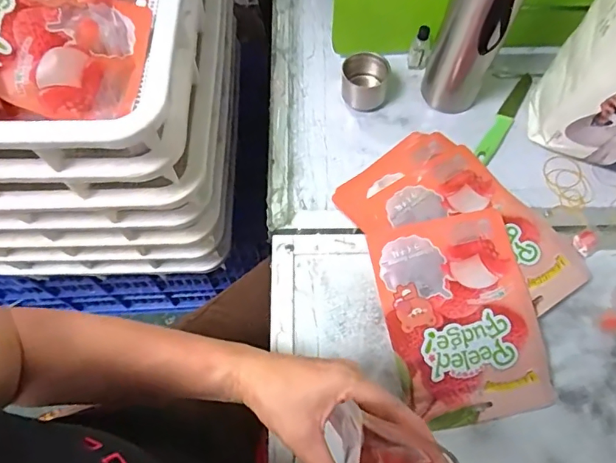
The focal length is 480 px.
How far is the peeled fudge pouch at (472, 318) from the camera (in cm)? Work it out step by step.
Opposite edges: (437, 218), (488, 420)
Actual span ≈ 22.7 cm
Span in the image = √((488 − 437)² + (420 − 218)²) = 208 px
Depth = focal length × actual span ÷ span in the image = 480 × 22.7 ÷ 208 = 52.4 cm
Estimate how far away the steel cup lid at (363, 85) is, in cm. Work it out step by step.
Opposite edges: (366, 52), (366, 111)
Actual span ≈ 8.1 cm
Span in the image = 111 − 52 = 59 px
Depth = focal length × actual span ÷ span in the image = 480 × 8.1 ÷ 59 = 65.9 cm
